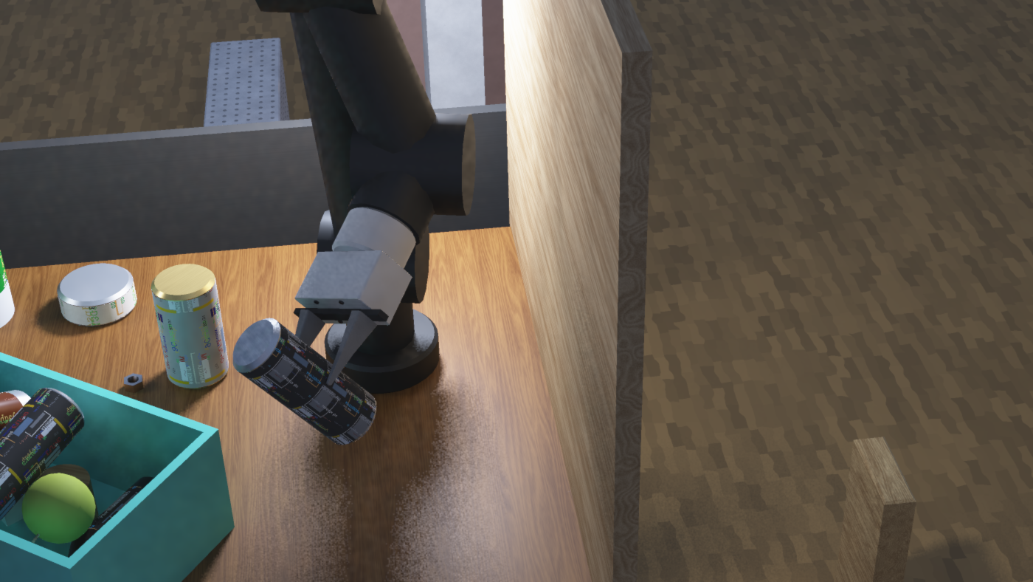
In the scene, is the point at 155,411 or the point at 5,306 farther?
the point at 5,306

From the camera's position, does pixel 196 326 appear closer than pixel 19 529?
No

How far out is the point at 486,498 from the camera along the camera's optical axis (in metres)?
1.520

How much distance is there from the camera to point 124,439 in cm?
149.0

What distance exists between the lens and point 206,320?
1.629m

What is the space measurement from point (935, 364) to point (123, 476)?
6.893 ft

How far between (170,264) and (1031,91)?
2.974 m

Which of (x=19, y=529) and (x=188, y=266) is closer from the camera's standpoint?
(x=19, y=529)

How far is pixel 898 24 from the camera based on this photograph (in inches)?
179.45

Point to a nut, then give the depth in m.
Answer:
(133, 382), 1.667 m

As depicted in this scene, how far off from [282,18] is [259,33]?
0.119m

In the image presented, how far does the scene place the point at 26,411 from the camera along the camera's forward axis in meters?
1.410

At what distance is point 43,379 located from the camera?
4.928ft

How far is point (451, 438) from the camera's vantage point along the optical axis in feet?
5.234

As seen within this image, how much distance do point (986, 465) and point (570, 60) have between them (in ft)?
6.439

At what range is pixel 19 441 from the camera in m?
1.388

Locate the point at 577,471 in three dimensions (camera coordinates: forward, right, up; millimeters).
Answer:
(1459, 57, -168)

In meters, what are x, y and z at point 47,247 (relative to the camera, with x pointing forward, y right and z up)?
(1.978, -0.592, 0.054)
